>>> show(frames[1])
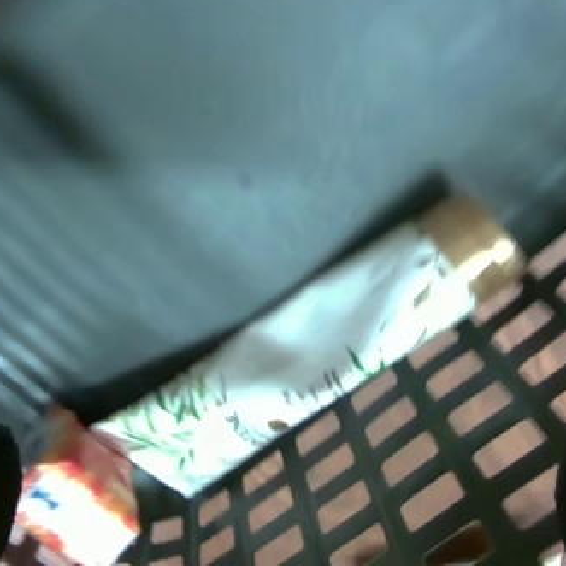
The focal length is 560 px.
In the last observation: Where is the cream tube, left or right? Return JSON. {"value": "right"}
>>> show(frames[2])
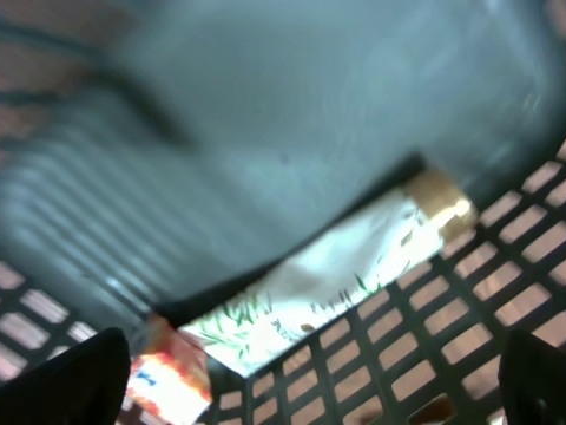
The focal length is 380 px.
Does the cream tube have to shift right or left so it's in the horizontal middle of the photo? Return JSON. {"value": "left"}
